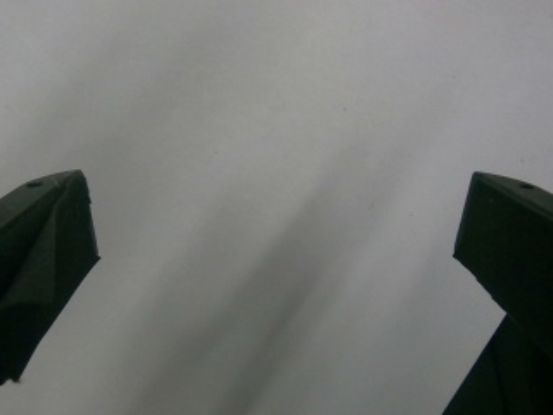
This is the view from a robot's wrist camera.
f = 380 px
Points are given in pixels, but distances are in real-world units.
| line length the spot at pixel <156, 232> to the spot at pixel <173, 59> | 0.065 m. |
| the spot at pixel <301, 73> depth | 0.145 m. |
| sensor-to-spot at pixel <524, 303> distance | 0.075 m. |
| the spot at pixel <156, 232> observed depth | 0.139 m. |
